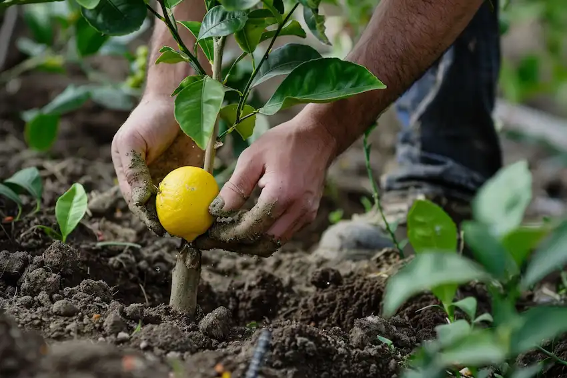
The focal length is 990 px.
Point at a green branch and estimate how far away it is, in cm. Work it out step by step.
Position in the image: (377, 193)
Opposite edges: (365, 133), (401, 258)
Size in the image = √((401 − 365)² + (258 − 133)²) = 130 px
True size ≈ 16.2 cm
Distance = focal length × true size / size in the image = 990 × 16.2 / 130 = 123.4 cm
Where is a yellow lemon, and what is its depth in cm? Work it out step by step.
Position in the image: (186, 202)
Opposite edges: (179, 237), (193, 167)
Size in the image = √((193 − 179)² + (237 − 167)²) = 71 px
True size ≈ 7.2 cm
Distance = focal length × true size / size in the image = 990 × 7.2 / 71 = 100.4 cm
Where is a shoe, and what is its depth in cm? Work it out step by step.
Position in the image: (374, 227)
Opposite edges: (313, 253), (469, 201)
Size in the image = √((469 − 313)² + (253 − 201)²) = 164 px
True size ≈ 24.0 cm
Distance = focal length × true size / size in the image = 990 × 24.0 / 164 = 144.9 cm
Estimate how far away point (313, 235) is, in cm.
163.3
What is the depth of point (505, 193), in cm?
81.8
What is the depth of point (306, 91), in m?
0.986
